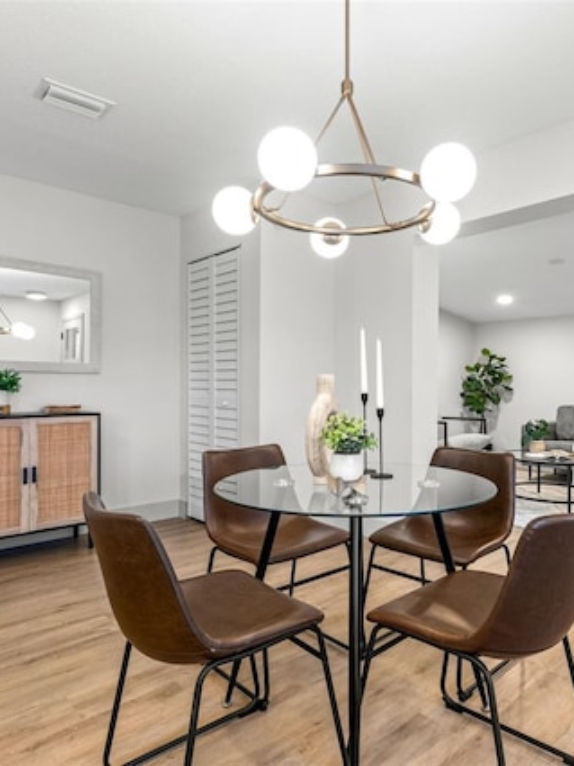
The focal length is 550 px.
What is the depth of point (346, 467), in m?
1.816
